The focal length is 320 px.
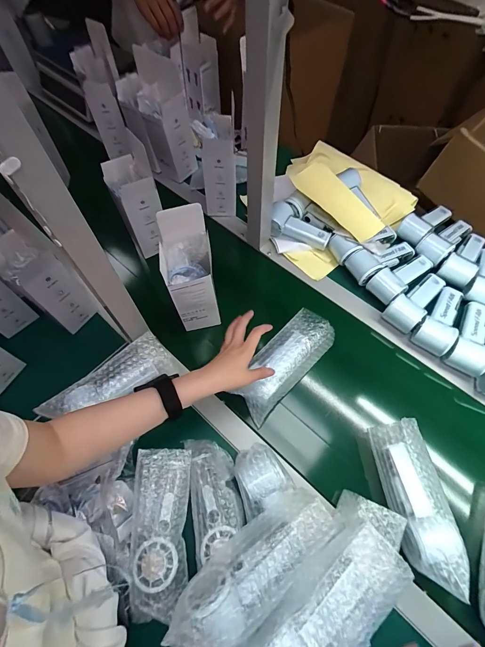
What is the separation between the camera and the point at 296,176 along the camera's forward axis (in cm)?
73.0

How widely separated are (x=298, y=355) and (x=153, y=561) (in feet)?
1.16

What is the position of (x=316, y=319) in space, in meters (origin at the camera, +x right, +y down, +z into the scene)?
(0.135, -0.008, 0.581)

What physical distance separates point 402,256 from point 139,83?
0.69 metres

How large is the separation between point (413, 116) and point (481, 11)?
161.7 cm

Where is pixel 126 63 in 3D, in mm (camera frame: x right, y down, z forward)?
(-330, -741, 913)

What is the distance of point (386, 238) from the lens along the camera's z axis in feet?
2.32

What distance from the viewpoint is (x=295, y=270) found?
714mm

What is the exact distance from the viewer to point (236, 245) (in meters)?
0.77

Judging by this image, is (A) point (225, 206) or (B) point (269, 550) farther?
(A) point (225, 206)

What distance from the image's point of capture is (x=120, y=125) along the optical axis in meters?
0.78

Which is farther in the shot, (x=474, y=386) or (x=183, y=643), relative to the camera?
(x=474, y=386)

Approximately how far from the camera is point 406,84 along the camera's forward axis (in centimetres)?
147.8

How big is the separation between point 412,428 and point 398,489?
0.295ft

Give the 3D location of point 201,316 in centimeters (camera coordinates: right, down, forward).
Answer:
(-7.6, -1.4, 59.9)

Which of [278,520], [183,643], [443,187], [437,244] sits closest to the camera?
[183,643]

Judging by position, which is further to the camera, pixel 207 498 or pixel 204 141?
pixel 204 141

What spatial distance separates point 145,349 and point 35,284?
200 mm

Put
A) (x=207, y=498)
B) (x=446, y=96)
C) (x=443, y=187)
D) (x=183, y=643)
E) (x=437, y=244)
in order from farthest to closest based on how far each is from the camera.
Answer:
1. (x=446, y=96)
2. (x=443, y=187)
3. (x=437, y=244)
4. (x=207, y=498)
5. (x=183, y=643)

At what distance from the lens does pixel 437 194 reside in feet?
3.32

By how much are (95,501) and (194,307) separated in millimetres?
335

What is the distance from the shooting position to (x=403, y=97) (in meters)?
1.52

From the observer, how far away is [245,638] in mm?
346
